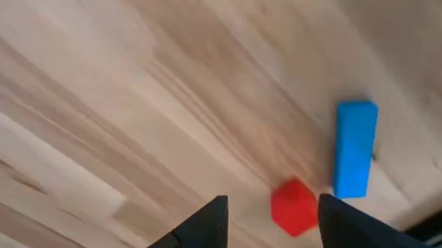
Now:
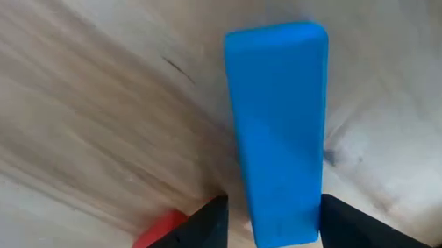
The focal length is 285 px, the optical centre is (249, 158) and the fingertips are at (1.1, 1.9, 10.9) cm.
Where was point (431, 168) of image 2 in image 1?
[422, 166]
